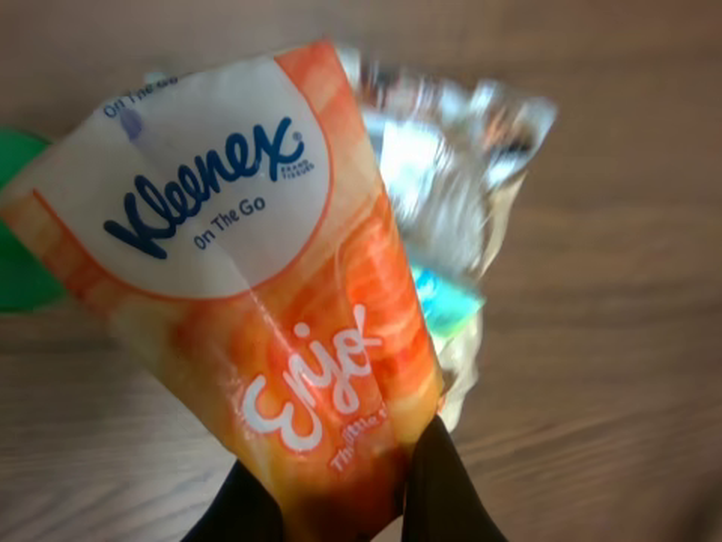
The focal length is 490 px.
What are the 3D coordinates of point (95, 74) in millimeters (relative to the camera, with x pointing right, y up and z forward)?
(-133, 98, 233)

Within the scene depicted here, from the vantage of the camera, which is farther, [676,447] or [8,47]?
[676,447]

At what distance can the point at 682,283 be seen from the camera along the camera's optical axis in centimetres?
40.3

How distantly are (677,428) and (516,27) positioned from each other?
357 millimetres

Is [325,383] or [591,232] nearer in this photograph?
[325,383]

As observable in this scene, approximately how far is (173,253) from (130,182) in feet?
0.035

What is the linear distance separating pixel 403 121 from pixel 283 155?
0.652ft

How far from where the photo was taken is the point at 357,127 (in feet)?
0.230

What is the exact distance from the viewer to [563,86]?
12.99 inches

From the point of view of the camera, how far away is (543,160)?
0.336 metres

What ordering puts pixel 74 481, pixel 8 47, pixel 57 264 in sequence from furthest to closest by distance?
pixel 74 481
pixel 8 47
pixel 57 264

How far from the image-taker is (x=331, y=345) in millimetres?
69

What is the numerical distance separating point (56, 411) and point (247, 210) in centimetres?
25.9

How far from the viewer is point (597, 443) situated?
1.331 ft

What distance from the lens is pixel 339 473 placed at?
0.229 feet

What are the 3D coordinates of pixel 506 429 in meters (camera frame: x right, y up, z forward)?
(0.107, -0.118, 0.370)

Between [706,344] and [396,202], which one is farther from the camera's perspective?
[706,344]

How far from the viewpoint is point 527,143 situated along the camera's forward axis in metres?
0.297

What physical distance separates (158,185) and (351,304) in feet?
0.100

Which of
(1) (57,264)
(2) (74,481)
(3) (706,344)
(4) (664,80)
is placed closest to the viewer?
(1) (57,264)

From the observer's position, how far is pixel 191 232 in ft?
0.206

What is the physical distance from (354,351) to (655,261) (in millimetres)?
390

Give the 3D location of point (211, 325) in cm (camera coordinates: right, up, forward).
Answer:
(-2.0, -0.7, 6.4)
